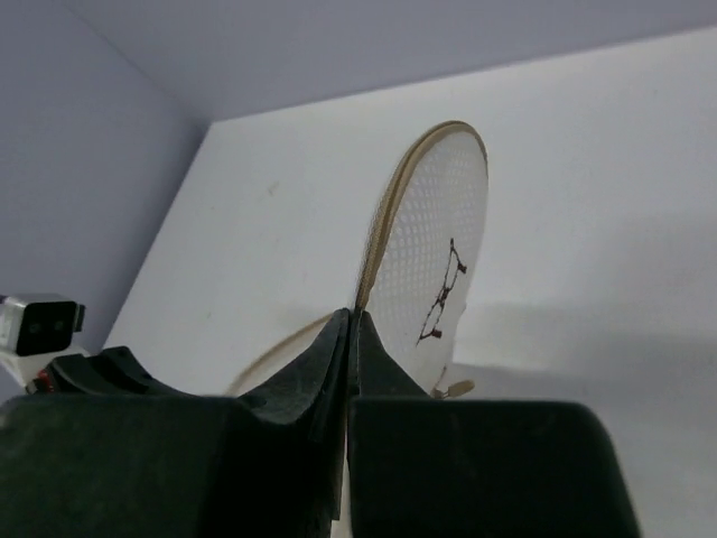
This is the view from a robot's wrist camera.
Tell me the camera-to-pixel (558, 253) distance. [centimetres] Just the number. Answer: 43.1
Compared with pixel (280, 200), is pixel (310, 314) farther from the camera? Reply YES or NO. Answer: NO.
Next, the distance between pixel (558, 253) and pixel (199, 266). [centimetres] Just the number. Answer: 52.2
